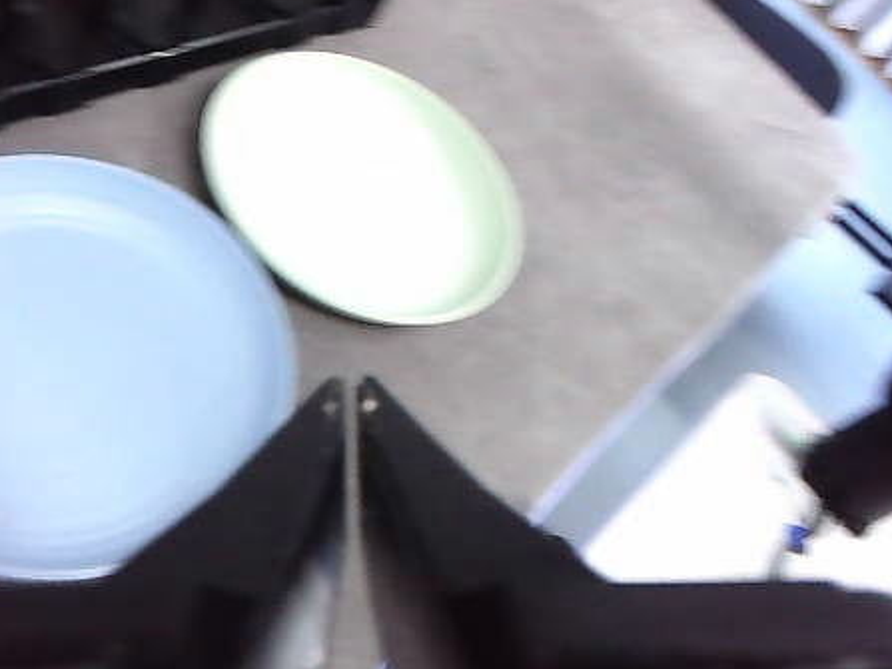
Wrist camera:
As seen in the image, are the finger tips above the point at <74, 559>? yes
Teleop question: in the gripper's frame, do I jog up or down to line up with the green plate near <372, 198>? down
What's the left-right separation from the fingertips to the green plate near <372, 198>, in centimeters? right 1.3
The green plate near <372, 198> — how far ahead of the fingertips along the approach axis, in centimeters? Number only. 40.2
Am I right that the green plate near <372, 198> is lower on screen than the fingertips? no
